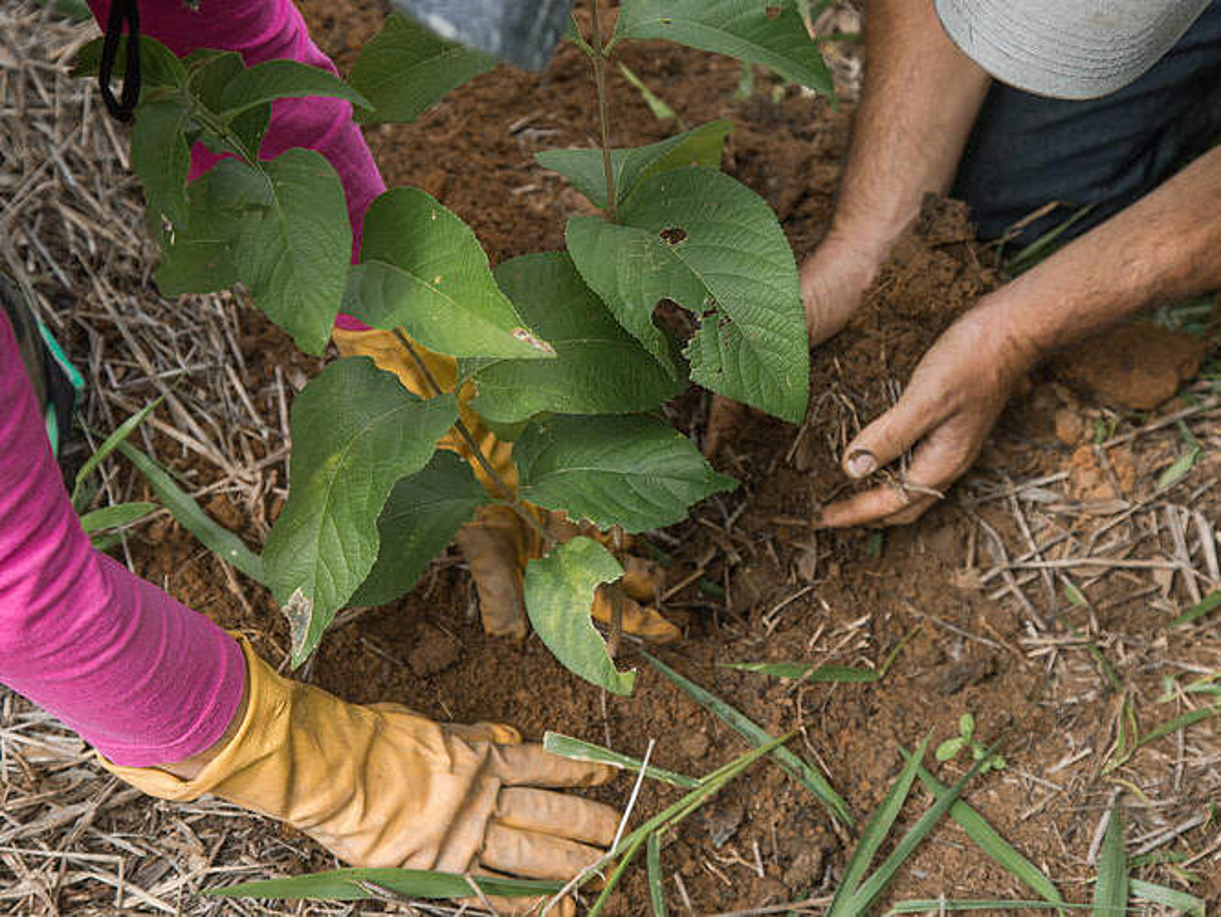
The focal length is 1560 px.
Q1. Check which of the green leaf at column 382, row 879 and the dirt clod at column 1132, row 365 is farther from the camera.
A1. The dirt clod.

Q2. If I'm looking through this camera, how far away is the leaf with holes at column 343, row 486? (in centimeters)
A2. Roughly 60.0 centimeters.

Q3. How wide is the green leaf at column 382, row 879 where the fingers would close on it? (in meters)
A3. Roughly 0.012 meters.

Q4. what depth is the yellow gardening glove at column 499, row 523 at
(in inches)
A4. Roughly 30.5 inches.

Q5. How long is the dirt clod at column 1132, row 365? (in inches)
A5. Roughly 3.1 inches.

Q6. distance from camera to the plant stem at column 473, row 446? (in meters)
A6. Roughly 0.660 meters.

